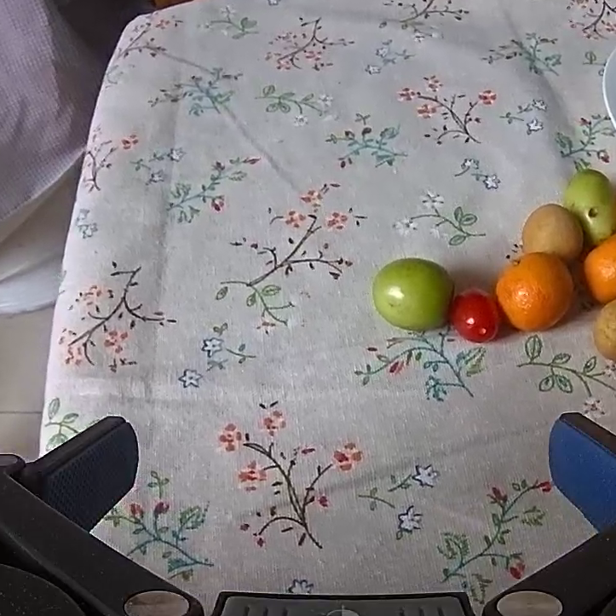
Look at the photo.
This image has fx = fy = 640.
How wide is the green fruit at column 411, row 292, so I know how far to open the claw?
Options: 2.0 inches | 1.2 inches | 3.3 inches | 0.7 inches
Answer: 1.2 inches
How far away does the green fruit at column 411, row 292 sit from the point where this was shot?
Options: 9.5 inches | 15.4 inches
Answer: 9.5 inches
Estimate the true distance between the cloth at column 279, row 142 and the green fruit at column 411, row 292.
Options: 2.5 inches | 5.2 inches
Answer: 5.2 inches
